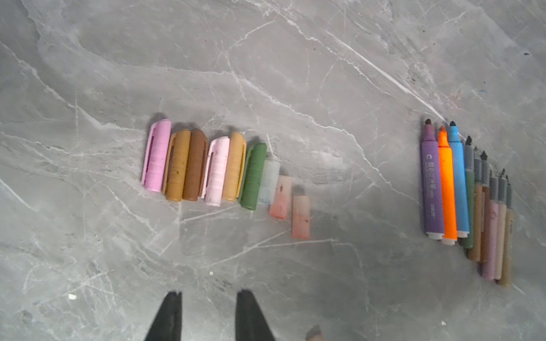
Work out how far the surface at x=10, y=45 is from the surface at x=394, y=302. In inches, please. Approximately 16.4 in.
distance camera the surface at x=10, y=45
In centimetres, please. Approximately 20.0 cm.
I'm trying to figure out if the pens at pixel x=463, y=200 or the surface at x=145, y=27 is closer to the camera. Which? The surface at x=145, y=27.
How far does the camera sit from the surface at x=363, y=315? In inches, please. Approximately 13.0 in.
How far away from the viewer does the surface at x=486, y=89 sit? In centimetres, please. Approximately 46.2 cm.
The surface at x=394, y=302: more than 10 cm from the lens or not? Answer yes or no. Yes.
